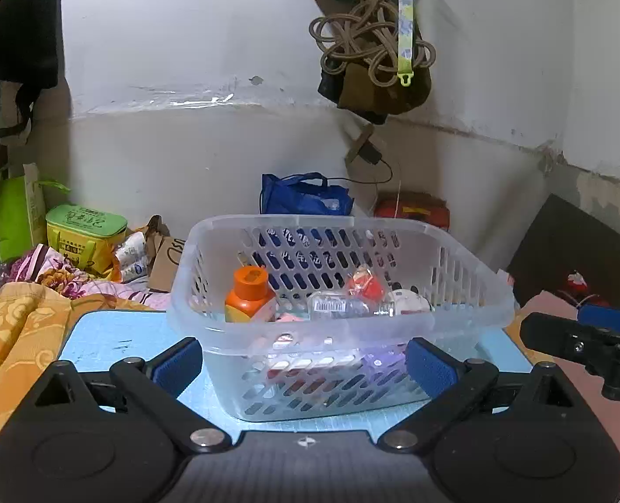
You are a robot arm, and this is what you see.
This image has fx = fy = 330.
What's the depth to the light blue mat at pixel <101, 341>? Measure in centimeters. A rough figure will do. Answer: 32 centimeters.
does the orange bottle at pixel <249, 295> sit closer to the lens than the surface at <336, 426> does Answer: No.
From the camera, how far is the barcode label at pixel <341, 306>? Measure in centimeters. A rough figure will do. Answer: 31 centimeters.
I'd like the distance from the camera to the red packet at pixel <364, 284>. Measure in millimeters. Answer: 332 millimeters.
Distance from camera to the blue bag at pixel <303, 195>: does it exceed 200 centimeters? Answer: No.
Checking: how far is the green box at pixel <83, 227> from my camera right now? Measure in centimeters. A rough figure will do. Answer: 84 centimeters.
